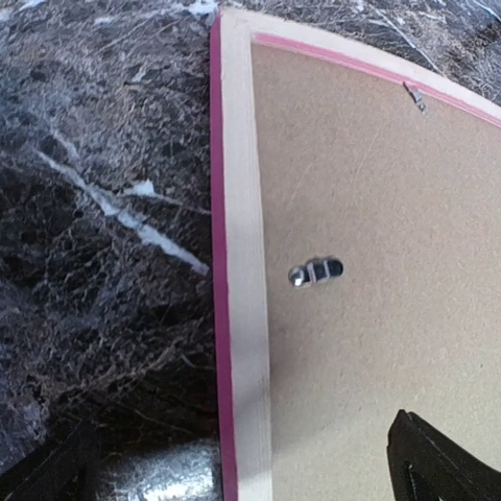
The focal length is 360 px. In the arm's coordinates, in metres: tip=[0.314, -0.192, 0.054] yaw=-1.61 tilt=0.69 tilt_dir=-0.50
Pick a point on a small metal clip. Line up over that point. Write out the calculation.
Small metal clip: at (413, 91)
Going straight down, the gripper lands at: (207, 408)
Offset right in the image ≈ 0.128 m
Offset up in the image ≈ 0.170 m
Image right, in the arm's axes = (cos(yaw), sin(yaw)) = (cos(-1.61), sin(-1.61)) = (-0.039, -0.999)
Image up, in the arm's axes = (-sin(yaw), cos(yaw)) = (0.999, -0.039)
Move = offset right * image right + offset up * image up = 0.128 * (-0.039, -0.999) + 0.170 * (0.999, -0.039) = (0.165, -0.135) m
Goal = tip + move = (0.314, -0.192) + (0.165, -0.135) = (0.479, -0.327) m
Length of the move = sqrt(0.165^2 + (-0.135)^2) = 0.213 m
Already lined up (within 0.02 m)? 0.213 >= 0.02, so no
